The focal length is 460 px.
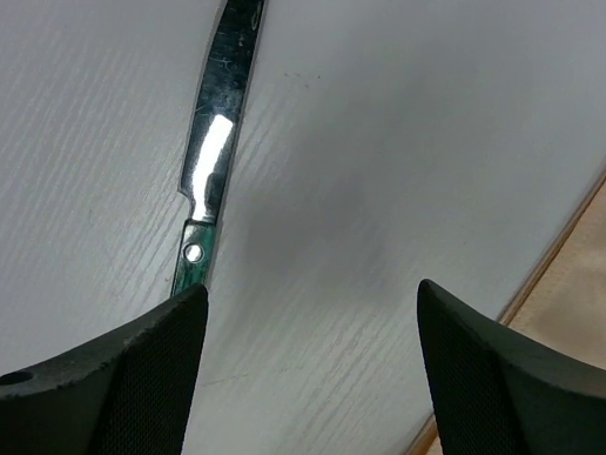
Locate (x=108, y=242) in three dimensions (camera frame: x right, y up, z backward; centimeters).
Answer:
(-7.6, -0.6, -18.0)

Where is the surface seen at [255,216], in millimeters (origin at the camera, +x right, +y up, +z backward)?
(-18, 4, -179)

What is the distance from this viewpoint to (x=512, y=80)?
0.172 metres

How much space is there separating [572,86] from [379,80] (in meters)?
0.075

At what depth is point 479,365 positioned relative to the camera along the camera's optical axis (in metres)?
0.092

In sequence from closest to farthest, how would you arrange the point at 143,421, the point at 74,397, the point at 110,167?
the point at 74,397 < the point at 143,421 < the point at 110,167

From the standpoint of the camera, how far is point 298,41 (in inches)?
6.65

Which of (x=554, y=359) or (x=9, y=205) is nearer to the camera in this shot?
(x=554, y=359)

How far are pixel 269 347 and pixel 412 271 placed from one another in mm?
66

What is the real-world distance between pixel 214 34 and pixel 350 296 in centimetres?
11.2

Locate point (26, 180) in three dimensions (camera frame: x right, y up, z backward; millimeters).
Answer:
(-105, 18, -176)

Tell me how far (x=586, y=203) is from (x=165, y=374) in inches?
6.65

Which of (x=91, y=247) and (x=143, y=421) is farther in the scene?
(x=91, y=247)

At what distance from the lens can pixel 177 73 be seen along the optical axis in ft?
0.558

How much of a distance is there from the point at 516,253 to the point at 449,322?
8.7cm

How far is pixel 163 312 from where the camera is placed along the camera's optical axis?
116mm

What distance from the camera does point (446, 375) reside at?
0.115 meters

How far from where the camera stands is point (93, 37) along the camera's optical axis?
16.8cm

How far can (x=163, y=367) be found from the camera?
4.22 inches

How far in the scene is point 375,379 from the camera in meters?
0.192

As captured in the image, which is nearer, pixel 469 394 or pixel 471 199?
pixel 469 394

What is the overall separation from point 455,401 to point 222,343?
0.106 metres

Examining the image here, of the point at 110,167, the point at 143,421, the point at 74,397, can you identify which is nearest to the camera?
the point at 74,397
